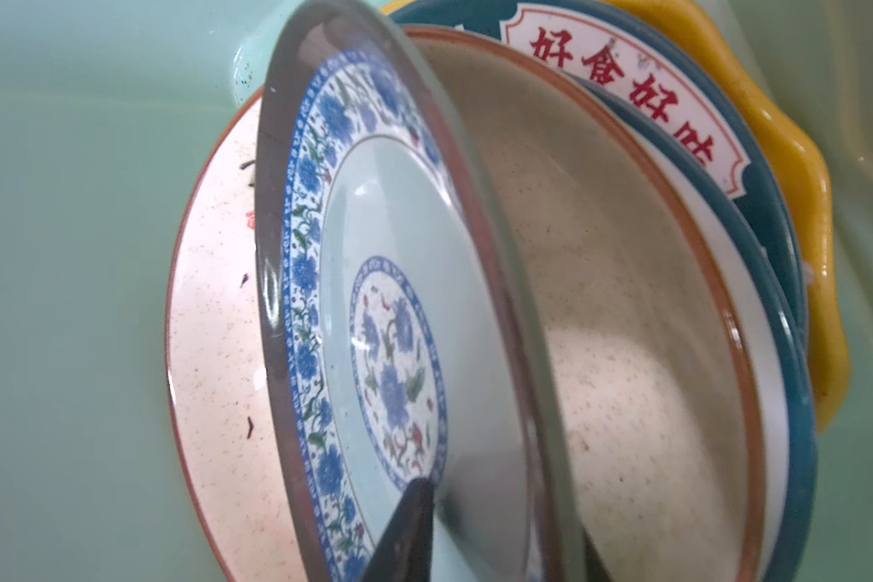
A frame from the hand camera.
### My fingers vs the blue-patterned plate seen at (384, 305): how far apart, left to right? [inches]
0.9 to the left

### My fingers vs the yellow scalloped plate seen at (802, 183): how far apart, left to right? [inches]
3.1 to the right

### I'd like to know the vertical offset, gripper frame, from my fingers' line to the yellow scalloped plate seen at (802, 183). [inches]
1.9 up

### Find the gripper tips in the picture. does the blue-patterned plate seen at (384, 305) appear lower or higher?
higher

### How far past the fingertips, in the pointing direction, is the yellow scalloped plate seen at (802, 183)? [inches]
1.7

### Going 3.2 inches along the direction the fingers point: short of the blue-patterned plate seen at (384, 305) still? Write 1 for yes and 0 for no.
0

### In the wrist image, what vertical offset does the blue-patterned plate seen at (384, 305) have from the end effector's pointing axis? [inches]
0.7 up

